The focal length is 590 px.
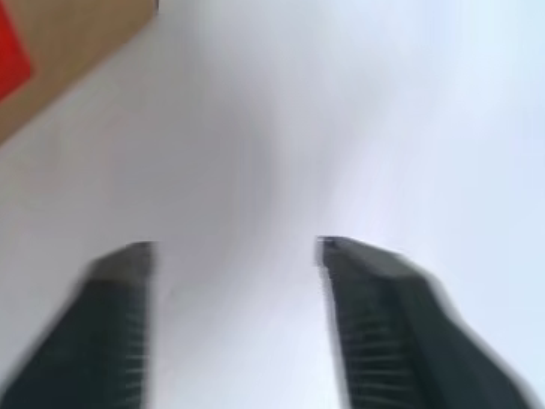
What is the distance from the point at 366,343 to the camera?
80 millimetres

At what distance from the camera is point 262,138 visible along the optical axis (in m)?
0.180

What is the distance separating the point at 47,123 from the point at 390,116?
10.4 cm

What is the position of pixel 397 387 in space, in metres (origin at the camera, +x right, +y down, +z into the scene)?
(0.014, 0.021, 0.070)

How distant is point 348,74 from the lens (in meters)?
0.192

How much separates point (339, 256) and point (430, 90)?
0.377 ft

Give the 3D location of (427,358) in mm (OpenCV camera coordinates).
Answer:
(17, 17, 67)

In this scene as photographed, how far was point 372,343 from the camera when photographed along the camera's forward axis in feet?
0.256

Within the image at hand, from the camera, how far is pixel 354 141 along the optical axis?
185 mm

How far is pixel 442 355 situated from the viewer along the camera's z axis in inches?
2.66

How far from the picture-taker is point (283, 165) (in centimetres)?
17.8

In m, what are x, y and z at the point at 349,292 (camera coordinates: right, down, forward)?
(0.011, 0.013, 0.088)

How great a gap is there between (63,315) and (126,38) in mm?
118

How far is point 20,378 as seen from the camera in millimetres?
64

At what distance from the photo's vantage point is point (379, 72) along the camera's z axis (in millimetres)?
193
